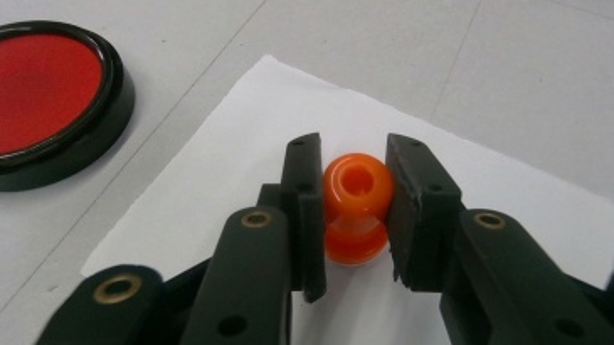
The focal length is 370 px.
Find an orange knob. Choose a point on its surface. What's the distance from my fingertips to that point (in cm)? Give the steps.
Where the fingertips would meet: at (344, 186), depth ≈ 10.8 cm
Orange knob: at (355, 177), depth ≈ 9.9 cm
Ahead = object depth − fingertip depth = 9.9 − 10.8 = -0.9 cm
Right of the fingertips ≈ 0.3 cm
Down from the fingertips ≈ -0.2 cm
Total distance = √(ahead² + right² + down²) = √((-0.9)² + 0.3² + (-0.2)²) = 1.0 cm
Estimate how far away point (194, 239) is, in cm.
11.6
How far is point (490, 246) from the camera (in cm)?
6.7
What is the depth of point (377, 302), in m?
0.110
